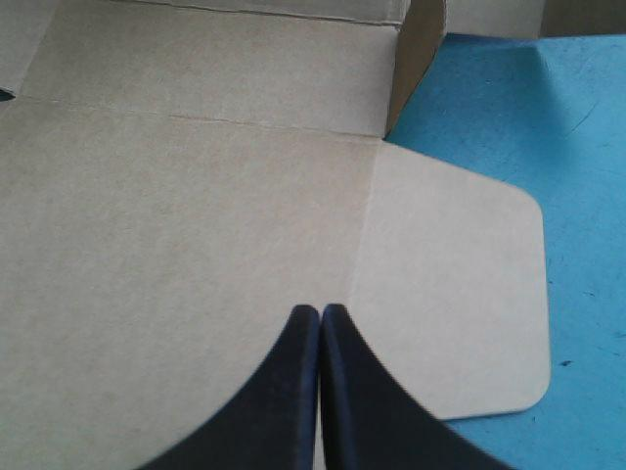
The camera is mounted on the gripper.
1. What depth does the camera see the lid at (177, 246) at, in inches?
Somewhere near 11.1 in.
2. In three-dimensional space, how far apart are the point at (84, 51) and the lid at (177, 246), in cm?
About 21.2 cm.
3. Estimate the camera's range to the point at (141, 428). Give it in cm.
Depth: 22.6 cm.
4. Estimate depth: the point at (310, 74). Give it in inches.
Maybe 14.2 in.
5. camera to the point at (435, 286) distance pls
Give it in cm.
It's 25.9 cm away.
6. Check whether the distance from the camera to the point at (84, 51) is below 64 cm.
Yes
